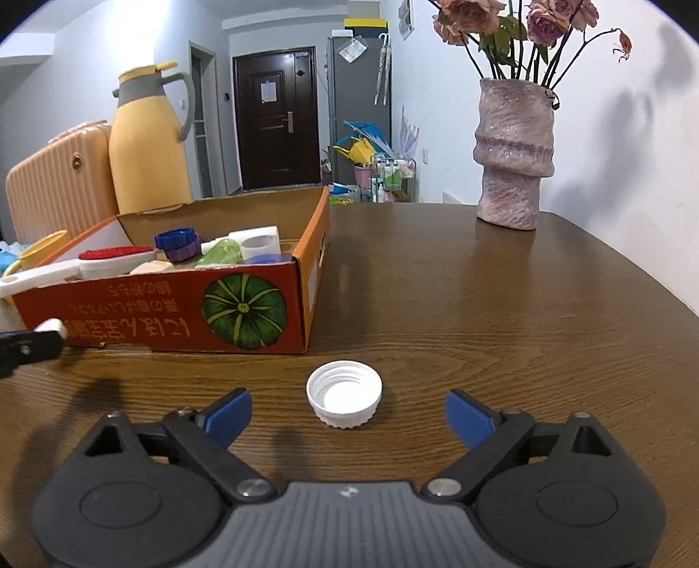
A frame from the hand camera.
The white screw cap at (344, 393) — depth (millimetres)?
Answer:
Approx. 177 mm
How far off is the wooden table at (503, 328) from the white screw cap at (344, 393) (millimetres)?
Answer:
Approx. 147 mm
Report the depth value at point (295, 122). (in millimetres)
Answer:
Approx. 3805 mm
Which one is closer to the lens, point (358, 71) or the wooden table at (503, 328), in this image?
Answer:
The wooden table at (503, 328)
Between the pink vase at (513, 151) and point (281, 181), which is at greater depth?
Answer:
Point (281, 181)
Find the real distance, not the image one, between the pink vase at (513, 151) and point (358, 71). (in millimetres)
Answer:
Approx. 2667 mm
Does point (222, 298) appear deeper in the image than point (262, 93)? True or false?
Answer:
False
